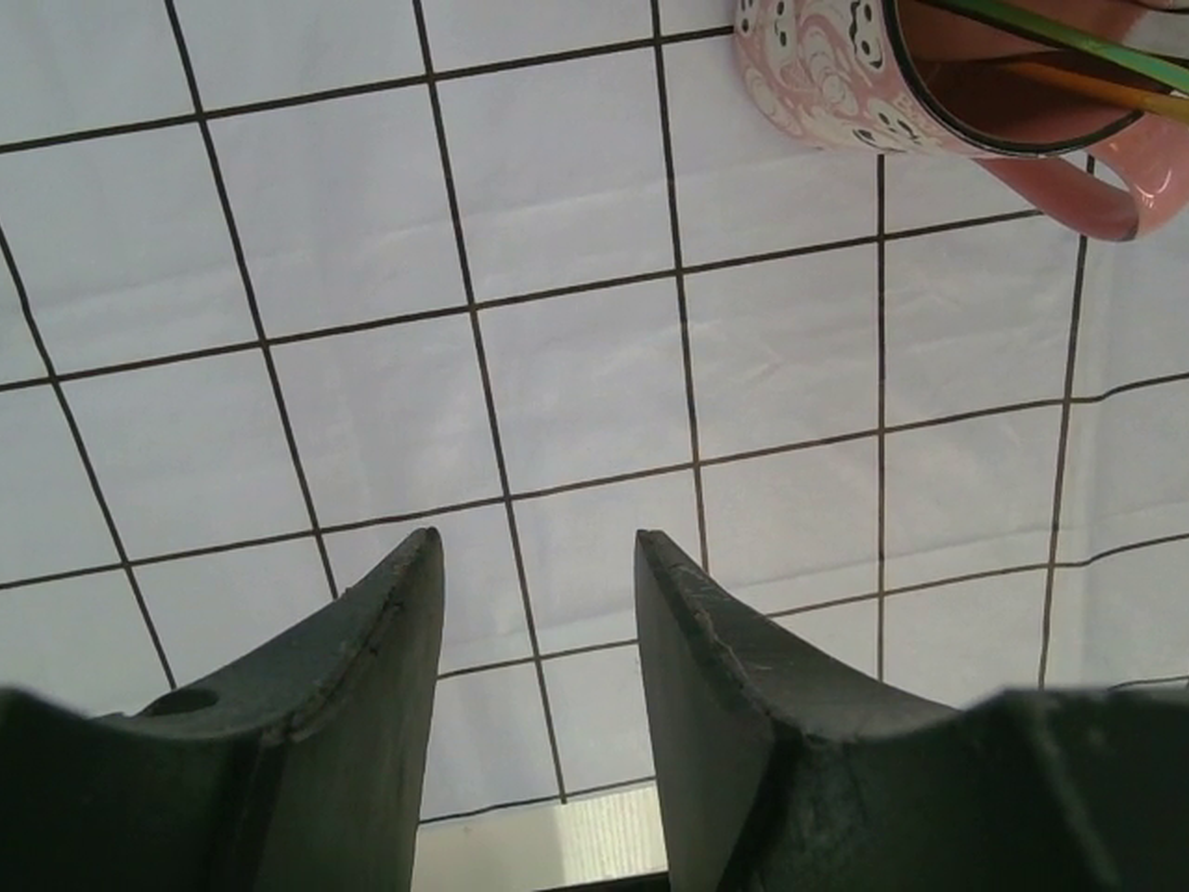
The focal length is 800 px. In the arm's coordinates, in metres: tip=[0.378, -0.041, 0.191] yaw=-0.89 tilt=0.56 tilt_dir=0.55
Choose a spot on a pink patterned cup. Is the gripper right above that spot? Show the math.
Pink patterned cup: at (840, 84)
Where the gripper would land: (506, 349)
Gap right in the picture ≈ 0.091 m
Gap up in the picture ≈ 0.088 m
Picture right, in the arm's axes = (cos(yaw), sin(yaw)) = (cos(-0.89), sin(-0.89)) = (0.629, -0.777)
Picture up, in the arm's axes = (-sin(yaw), cos(yaw)) = (0.777, 0.629)
Move = gap right × picture right + gap up × picture up = 0.091 × (0.629, -0.777) + 0.088 × (0.777, 0.629) = (0.126, -0.015) m
Target = tip + move = (0.378, -0.041) + (0.126, -0.015) = (0.504, -0.056) m
Length of the move = √(0.126² + (-0.015)²) = 0.127 m
Lined up (within 0.02 m)? 0.127 ≥ 0.02, so no
